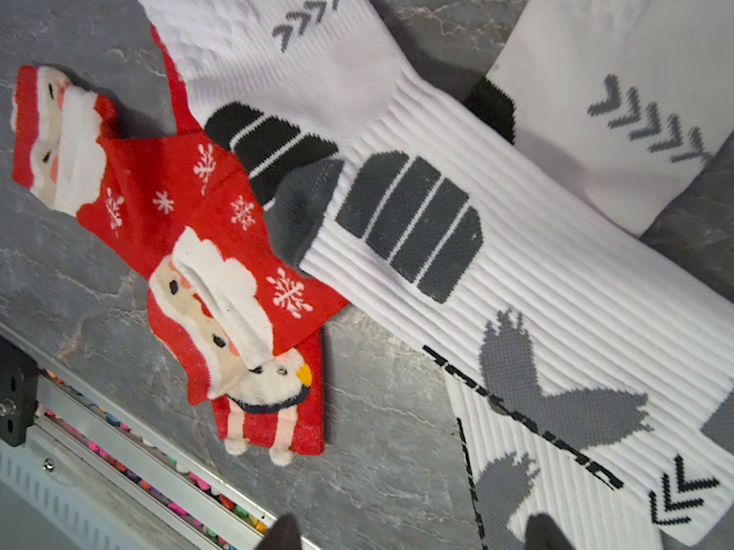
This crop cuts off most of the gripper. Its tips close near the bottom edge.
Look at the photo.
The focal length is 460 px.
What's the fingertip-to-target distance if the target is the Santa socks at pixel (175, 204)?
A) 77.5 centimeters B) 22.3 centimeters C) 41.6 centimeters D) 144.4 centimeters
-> B
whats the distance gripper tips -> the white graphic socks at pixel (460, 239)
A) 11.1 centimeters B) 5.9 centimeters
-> A
